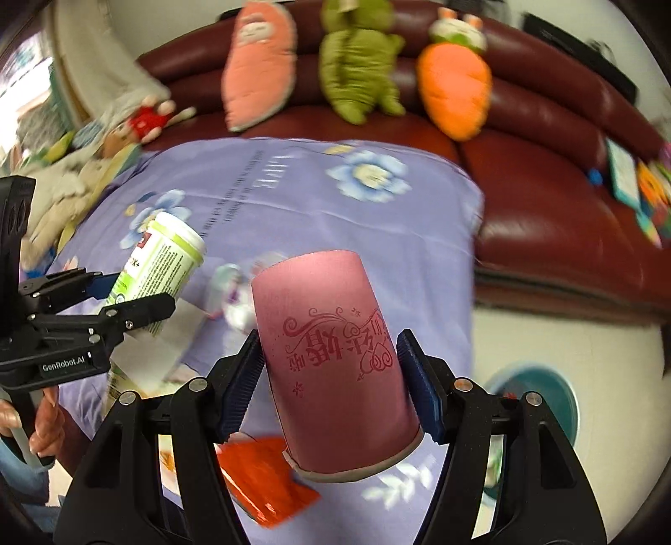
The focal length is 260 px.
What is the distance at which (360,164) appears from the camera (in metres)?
0.439

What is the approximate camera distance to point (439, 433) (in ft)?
0.201

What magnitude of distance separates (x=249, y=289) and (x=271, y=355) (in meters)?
0.192

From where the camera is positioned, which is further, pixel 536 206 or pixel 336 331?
pixel 536 206

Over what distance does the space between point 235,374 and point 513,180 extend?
2.397 ft

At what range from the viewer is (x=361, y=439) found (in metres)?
0.078

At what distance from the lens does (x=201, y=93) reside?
83.5 centimetres

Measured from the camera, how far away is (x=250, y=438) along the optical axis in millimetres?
213

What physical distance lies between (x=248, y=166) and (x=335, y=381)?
478mm

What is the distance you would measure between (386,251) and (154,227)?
266 mm

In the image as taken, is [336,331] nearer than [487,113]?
Yes

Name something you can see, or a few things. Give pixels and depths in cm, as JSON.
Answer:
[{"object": "orange-red packet", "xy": [260, 481], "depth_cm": 16.5}, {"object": "upside-down pink paper cup", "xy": [335, 360], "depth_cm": 8.9}, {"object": "lilac flowered cloth", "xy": [377, 218], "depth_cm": 36.3}]

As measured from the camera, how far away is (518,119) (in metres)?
0.623

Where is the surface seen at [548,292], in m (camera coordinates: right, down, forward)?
(0.612, 0.063, 0.535)

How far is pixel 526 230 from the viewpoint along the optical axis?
44.7cm

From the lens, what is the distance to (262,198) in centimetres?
40.7

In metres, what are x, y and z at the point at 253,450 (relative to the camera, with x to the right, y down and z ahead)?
(-0.071, 0.165, 0.186)

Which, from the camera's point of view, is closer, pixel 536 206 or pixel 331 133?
pixel 536 206
